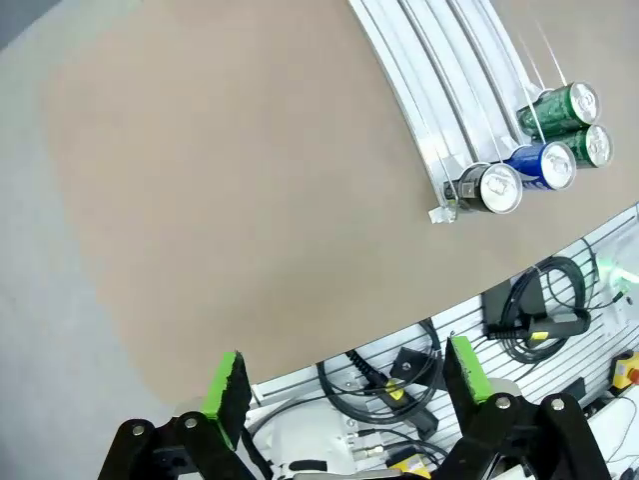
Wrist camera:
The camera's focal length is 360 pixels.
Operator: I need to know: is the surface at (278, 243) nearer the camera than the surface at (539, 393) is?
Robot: yep
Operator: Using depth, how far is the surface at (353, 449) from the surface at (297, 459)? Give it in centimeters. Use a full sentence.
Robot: The 3D distance between the surface at (353, 449) and the surface at (297, 459) comes to 16.3 centimetres.
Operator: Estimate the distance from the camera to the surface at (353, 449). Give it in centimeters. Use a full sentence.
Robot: From the look of it, the surface at (353, 449) is 60.9 centimetres from the camera.
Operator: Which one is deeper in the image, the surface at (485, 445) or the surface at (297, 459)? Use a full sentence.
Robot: Comparing the surface at (297, 459) with the surface at (485, 445), the object at greater depth is the surface at (297, 459).
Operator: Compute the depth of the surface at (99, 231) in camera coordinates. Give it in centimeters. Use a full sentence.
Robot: Looking through the camera, the surface at (99, 231) is about 46.1 centimetres away.
